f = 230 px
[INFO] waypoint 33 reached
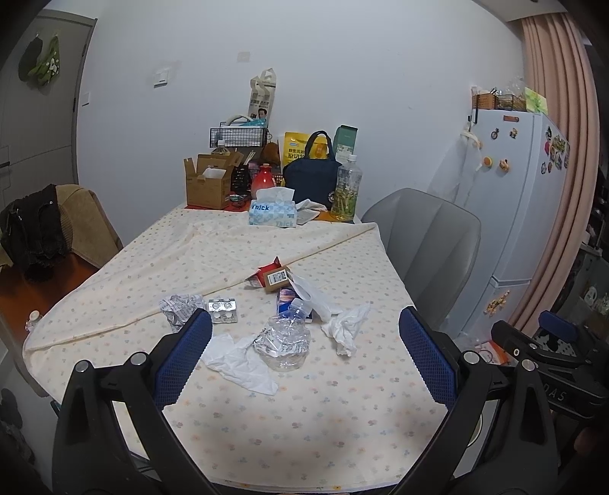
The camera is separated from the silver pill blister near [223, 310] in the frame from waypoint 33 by 33 cm.
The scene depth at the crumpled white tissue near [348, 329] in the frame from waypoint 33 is 33 cm.
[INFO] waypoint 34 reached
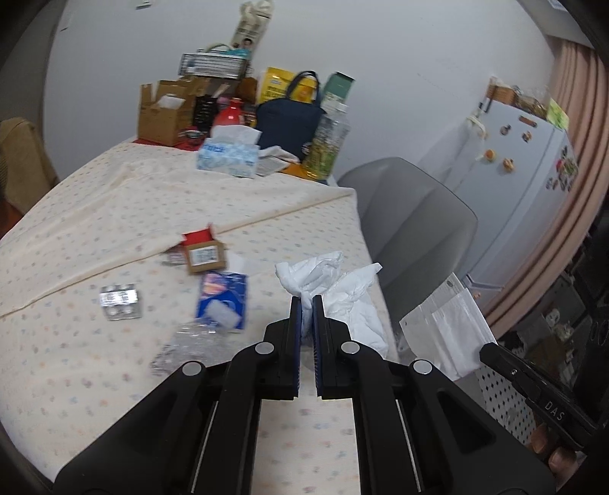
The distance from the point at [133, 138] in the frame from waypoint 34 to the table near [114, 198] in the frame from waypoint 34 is 40 cm.
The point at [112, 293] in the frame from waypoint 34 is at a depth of 18 cm.
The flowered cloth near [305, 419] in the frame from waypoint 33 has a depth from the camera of 21 cm.
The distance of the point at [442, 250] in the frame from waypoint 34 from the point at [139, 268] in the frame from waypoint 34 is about 64 cm.
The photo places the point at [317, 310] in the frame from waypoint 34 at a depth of 11 cm.
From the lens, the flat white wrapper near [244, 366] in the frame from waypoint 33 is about 26 cm away.
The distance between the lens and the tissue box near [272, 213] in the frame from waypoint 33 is 66 cm.
